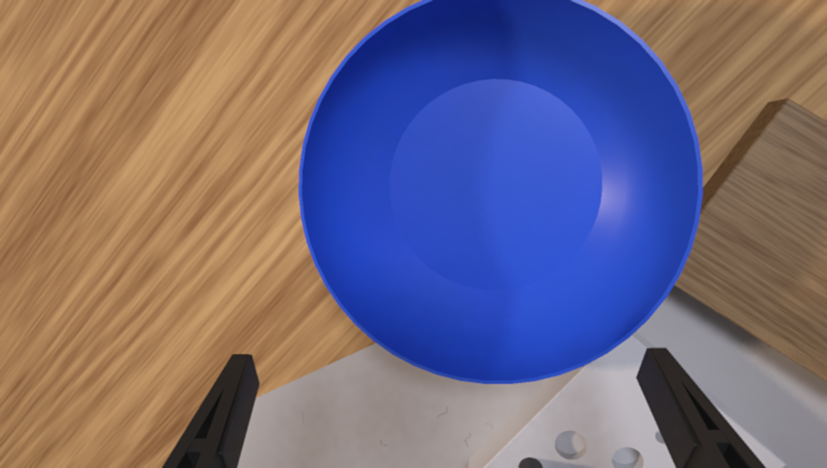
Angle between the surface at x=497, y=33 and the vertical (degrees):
37
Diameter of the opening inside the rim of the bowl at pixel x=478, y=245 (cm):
12.9
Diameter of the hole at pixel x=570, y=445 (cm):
1.2
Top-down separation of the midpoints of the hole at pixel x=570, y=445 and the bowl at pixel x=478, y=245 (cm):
10.5
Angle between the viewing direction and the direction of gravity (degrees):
14
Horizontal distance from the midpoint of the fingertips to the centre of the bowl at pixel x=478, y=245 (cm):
4.0
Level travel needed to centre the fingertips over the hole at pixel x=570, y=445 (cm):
7.1
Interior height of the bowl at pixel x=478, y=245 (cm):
3.8
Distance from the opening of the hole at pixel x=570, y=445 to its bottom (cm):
0.4
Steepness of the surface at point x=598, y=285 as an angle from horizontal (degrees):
46
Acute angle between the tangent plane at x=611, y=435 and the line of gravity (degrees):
90
